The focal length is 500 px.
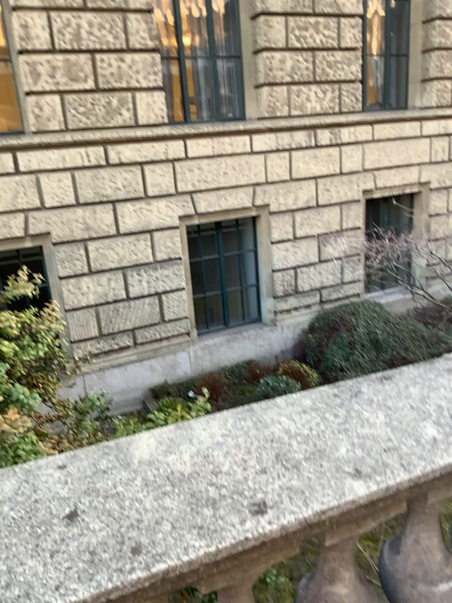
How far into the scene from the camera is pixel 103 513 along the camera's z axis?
2.48 ft

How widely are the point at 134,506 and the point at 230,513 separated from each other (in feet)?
0.49

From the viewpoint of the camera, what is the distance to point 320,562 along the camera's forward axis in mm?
1116

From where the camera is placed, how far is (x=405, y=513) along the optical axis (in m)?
1.19

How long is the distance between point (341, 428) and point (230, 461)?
0.78 feet

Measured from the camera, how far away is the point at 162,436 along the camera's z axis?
3.16 feet

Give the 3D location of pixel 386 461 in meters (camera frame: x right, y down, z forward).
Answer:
(0.28, 0.29, 0.87)

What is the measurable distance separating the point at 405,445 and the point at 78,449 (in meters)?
0.63

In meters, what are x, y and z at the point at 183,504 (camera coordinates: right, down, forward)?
(-0.06, 0.33, 0.78)

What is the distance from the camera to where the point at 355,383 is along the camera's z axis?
113 centimetres

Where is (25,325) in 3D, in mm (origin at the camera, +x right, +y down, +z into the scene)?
(-797, 121, 1990)

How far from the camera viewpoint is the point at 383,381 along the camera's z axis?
113 cm

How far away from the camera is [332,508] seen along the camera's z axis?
0.78m

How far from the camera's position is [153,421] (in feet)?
4.69

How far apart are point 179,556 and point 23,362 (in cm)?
156

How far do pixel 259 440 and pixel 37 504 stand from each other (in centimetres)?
39

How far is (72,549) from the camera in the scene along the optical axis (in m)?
0.69
